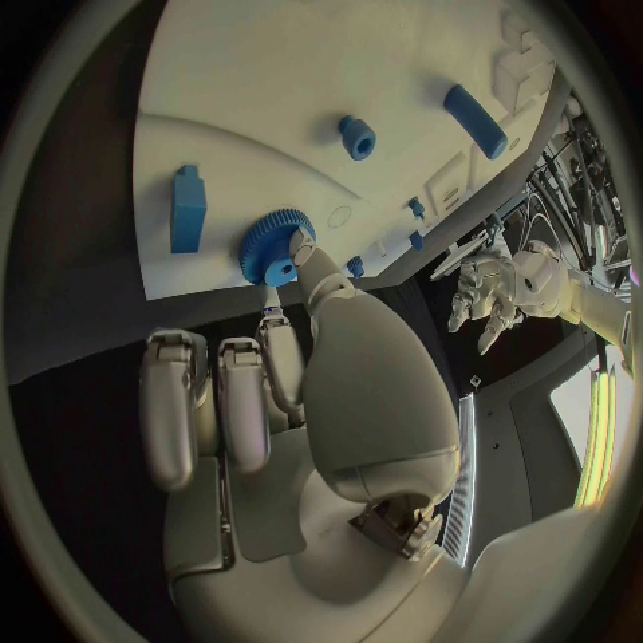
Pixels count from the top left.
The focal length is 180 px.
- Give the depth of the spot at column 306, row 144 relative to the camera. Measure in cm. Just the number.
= 6.6
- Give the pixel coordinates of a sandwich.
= no sandwich in this image
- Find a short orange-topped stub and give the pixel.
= not in this picture
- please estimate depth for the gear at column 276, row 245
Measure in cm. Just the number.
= 11.6
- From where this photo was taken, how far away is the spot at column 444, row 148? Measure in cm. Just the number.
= 10.6
